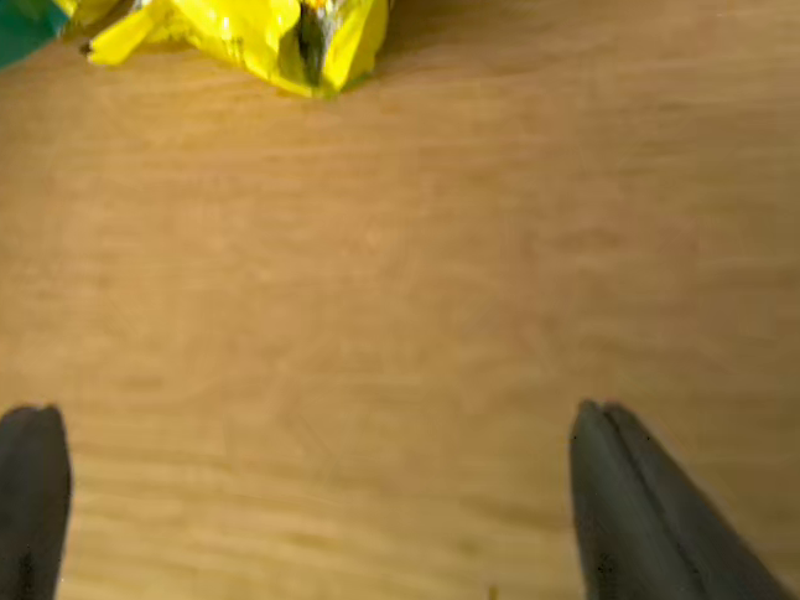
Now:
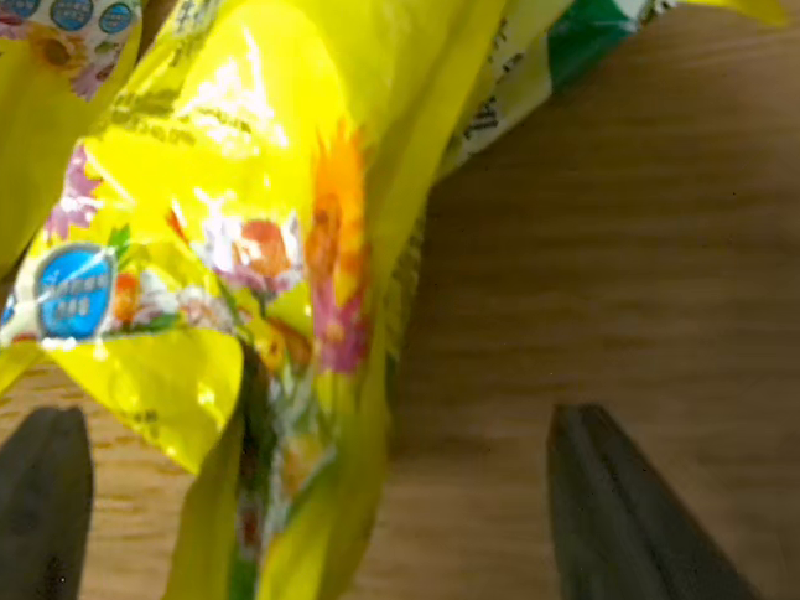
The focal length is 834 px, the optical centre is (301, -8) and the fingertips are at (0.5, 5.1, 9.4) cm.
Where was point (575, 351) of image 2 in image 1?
[487, 20]
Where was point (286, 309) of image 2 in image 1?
out of view
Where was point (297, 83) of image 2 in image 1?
out of view
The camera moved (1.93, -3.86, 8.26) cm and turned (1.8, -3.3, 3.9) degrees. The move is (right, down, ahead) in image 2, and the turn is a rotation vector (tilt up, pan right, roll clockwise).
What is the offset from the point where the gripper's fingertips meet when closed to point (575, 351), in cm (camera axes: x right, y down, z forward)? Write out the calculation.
Match in image 1: (487, 20)
Lens distortion: small
Corrected for the turn = (487, 20) rotated by (-1.8, 3.3, -3.9) degrees = (541, 32)
Shift in y = 32 - 351 = -319 px
Pixels from centre = 32 - (-8) = 40 px
Depth = (focal length * move down - pixels from centre * move ahead) / shift = (834 * (-3.86) - 40 * 8.26) / (-319) = (-3219.24 - 330.4) / (-319) = -3549.64 / (-319) = 11.1 cm
Right of the camera ~ 3.6 cm
Down from the camera ~ 4.5 cm
Offset = (right, down, depth) - fingertips = (3.6, 4.5, 11.1) - (0.5, 5.1, 9.4) = (3.1, -0.6, 1.7) cm
Between the fingers? no
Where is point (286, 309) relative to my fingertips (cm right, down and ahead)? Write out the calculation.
Match in image 1: out of view, so can't triangulate
Depth ~ 8.9 cm
Right of the camera ~ -0.2 cm
Down from the camera ~ 3.1 cm
Offset = (right, down, depth) - fingertips = (-0.2, 3.1, 8.9) - (0.5, 5.1, 9.4) = (-0.7, -2.0, -0.5) cm
Between the fingers? no
